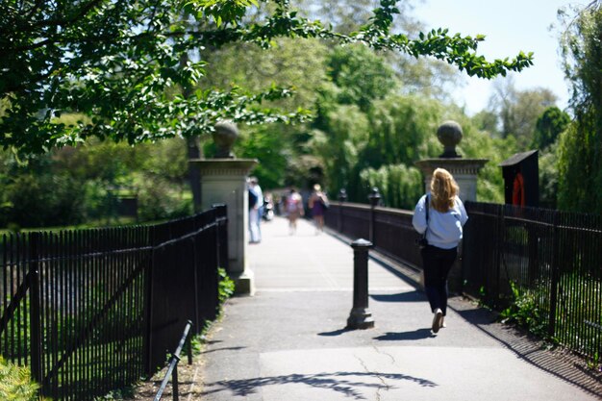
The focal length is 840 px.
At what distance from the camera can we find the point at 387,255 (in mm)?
19234

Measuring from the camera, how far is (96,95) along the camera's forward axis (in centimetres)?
796

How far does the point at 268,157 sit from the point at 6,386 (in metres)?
62.6

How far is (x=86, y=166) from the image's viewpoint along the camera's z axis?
1620 inches

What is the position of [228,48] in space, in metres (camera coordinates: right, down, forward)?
(-2.40, -5.03, 27.80)

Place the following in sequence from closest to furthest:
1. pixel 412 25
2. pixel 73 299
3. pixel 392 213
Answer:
pixel 73 299 → pixel 392 213 → pixel 412 25

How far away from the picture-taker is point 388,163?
3566 cm

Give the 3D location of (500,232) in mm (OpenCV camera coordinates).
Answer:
(2527, 402, 10633)

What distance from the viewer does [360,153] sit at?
38.2m

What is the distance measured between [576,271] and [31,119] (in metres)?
5.27

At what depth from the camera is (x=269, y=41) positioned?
9.19 meters

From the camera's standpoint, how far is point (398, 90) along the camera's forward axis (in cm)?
5619

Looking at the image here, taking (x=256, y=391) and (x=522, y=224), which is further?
(x=522, y=224)

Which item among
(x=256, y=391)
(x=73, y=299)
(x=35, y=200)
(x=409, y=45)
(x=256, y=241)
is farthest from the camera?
(x=35, y=200)

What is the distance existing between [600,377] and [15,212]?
106 ft

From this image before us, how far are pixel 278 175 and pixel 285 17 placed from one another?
60876mm

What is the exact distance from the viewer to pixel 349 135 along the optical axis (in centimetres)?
4053

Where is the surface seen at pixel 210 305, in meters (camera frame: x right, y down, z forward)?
(-1.14, 1.32, 10.55)

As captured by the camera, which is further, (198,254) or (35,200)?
(35,200)

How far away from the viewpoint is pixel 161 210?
35.5m

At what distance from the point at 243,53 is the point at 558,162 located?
16183mm

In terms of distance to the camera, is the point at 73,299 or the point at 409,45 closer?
the point at 73,299

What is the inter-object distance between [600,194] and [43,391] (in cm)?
902
